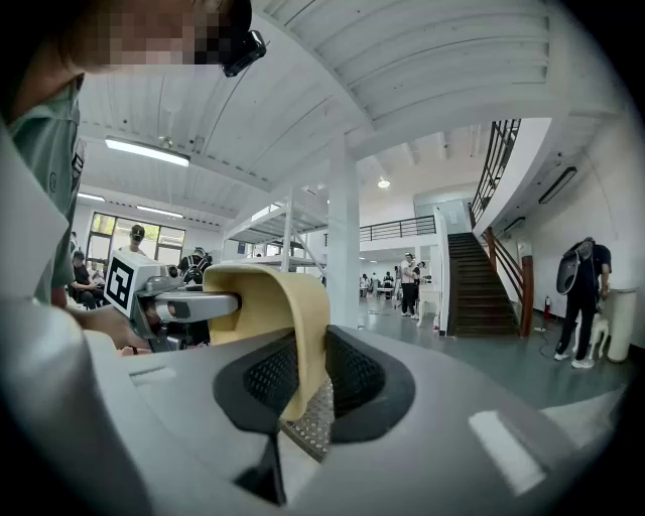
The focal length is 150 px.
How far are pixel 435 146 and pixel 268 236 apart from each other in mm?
6946

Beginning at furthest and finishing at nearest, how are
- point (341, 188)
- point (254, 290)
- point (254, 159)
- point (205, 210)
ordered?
point (205, 210) > point (254, 159) > point (341, 188) > point (254, 290)

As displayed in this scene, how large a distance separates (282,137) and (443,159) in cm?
702.0

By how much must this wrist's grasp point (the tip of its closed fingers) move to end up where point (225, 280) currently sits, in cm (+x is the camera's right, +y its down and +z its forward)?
(-10.0, -2.4, 5.1)

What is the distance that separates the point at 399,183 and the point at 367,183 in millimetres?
1565

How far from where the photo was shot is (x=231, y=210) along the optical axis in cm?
385.6

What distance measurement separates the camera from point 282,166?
219.1 centimetres

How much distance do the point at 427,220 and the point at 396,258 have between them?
7.271ft

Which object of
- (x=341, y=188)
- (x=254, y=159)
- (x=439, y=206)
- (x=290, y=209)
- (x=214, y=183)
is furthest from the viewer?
(x=439, y=206)

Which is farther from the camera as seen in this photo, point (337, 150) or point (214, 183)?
point (214, 183)

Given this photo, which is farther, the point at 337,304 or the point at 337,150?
the point at 337,150

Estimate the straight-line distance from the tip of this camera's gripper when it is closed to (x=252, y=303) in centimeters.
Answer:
7.6

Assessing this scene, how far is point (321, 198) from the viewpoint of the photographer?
6152 millimetres

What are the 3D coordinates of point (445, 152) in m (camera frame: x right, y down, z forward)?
(5.033, -4.073, 4.391)

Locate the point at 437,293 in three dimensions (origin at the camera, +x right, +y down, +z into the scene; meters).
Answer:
(2.337, 0.771, 2.544)

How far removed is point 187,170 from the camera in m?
2.084

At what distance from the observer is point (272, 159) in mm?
2023

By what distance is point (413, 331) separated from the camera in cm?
241.3

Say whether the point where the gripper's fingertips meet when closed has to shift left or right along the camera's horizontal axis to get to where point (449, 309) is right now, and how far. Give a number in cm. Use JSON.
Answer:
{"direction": "right", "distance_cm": 223.5}

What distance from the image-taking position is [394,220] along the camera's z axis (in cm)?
656.4

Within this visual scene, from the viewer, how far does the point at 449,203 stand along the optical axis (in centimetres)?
551.5

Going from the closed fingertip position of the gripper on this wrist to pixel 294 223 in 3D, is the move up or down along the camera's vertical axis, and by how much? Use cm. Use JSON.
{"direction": "up", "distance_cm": 41.3}

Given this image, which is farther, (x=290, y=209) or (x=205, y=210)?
(x=205, y=210)

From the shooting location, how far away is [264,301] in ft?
0.473

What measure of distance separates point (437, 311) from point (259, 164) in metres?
4.116

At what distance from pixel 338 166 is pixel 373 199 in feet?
21.472

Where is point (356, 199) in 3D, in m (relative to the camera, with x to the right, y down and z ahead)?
(0.382, -0.582, 1.524)
